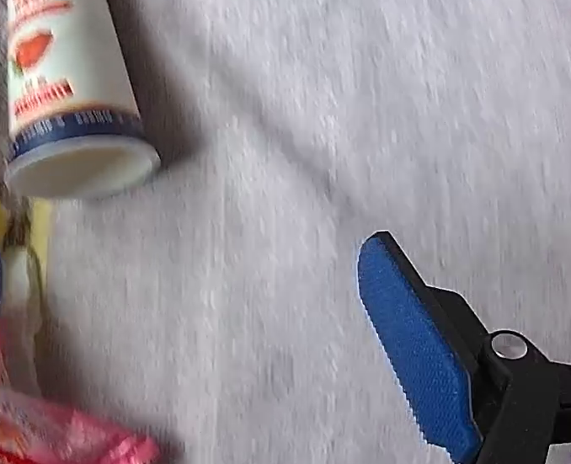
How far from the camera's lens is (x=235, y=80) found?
20.7 centimetres

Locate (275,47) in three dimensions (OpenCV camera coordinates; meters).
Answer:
(-0.003, -0.076, 0.206)

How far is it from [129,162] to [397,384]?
133mm

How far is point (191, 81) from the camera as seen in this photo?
208 mm

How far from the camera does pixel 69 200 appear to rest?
0.694ft

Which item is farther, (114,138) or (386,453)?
(386,453)

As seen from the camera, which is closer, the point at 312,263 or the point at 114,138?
the point at 114,138

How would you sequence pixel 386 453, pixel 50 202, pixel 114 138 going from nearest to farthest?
1. pixel 114 138
2. pixel 386 453
3. pixel 50 202

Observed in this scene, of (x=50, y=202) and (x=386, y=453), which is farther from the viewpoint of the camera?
(x=50, y=202)

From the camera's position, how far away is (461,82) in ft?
0.650

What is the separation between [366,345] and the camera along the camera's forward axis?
0.640 ft

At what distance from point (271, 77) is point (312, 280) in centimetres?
8.4

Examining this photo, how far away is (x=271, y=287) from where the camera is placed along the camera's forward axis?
20.0 cm

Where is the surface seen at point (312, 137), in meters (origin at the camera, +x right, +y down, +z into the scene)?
(0.011, -0.037, 0.203)

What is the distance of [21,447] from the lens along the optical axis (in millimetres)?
164

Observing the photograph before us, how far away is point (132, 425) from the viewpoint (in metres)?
0.201

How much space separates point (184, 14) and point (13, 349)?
6.48 inches

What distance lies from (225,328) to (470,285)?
0.096 metres

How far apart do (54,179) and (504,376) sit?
0.163m

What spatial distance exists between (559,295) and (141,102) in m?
0.194

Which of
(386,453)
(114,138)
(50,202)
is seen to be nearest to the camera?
(114,138)

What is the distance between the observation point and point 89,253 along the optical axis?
20.9 cm

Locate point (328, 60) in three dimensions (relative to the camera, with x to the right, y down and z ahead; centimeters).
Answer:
(1.9, -6.9, 20.4)
